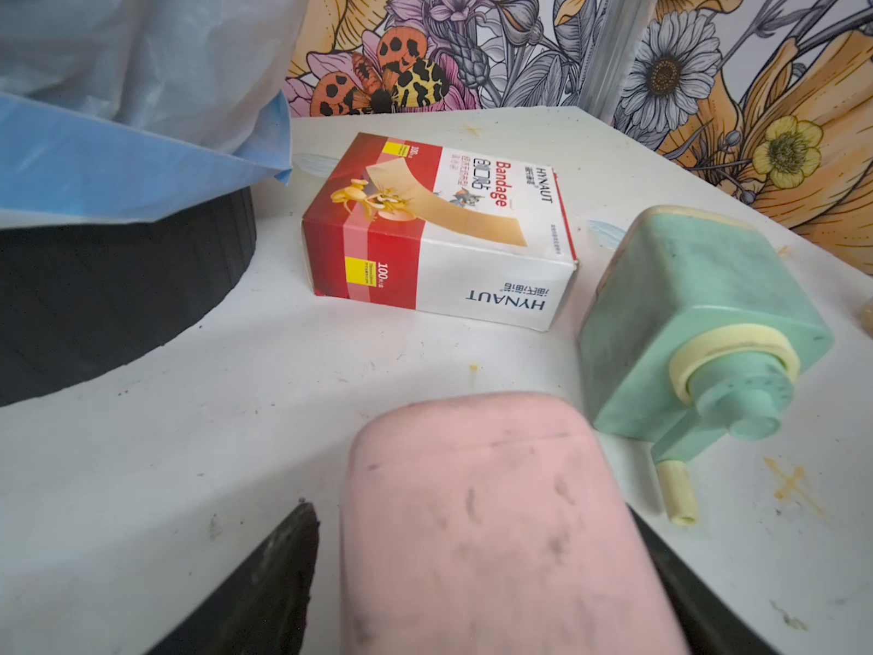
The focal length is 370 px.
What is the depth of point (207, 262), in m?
0.17
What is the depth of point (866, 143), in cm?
32.9
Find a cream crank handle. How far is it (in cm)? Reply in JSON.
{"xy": [678, 495], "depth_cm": 13.7}
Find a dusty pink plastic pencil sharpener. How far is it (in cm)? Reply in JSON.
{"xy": [491, 579], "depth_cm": 5.5}
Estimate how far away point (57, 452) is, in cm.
13.0
